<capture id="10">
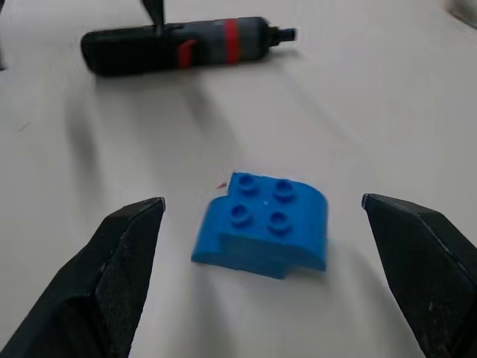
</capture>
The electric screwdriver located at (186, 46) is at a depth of twenty-three centimetres.
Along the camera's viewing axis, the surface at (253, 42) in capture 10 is twenty-four centimetres out.
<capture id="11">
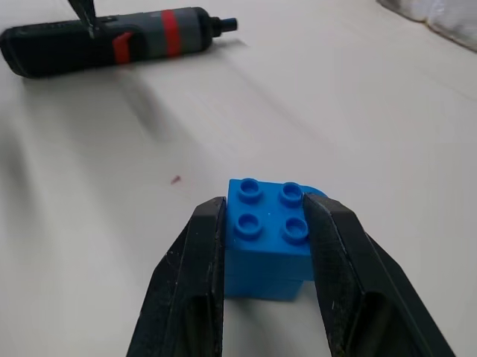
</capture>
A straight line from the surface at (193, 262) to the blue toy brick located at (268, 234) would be four centimetres long.
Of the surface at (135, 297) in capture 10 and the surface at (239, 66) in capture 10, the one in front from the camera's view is the surface at (135, 297) in capture 10.
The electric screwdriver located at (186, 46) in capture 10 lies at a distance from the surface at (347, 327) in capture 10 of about twenty-two centimetres.
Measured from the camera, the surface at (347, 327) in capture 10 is twelve centimetres away.
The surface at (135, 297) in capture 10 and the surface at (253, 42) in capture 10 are twenty-two centimetres apart.
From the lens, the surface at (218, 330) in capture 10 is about twelve centimetres away.
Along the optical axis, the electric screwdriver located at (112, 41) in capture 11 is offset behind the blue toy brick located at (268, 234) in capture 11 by twelve centimetres.
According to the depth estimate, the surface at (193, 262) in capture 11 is seven centimetres from the camera.
